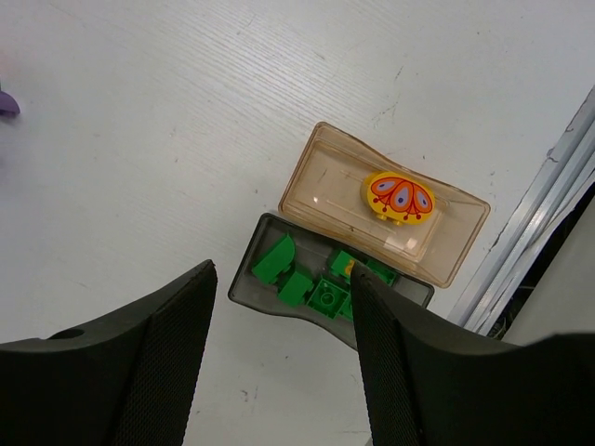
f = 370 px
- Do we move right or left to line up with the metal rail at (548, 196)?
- right
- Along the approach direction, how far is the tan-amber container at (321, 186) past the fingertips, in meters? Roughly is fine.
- 0.18 meters
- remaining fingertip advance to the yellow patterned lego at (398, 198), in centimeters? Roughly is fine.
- 14 centimeters
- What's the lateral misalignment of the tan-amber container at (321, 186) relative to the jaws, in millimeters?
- right: 28 millimeters
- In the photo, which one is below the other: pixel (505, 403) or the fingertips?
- pixel (505, 403)
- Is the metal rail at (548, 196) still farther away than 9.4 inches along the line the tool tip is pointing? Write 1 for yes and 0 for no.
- 0
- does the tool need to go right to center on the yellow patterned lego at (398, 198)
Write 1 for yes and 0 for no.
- 1
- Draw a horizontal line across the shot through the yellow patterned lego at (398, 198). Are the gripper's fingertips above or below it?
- below
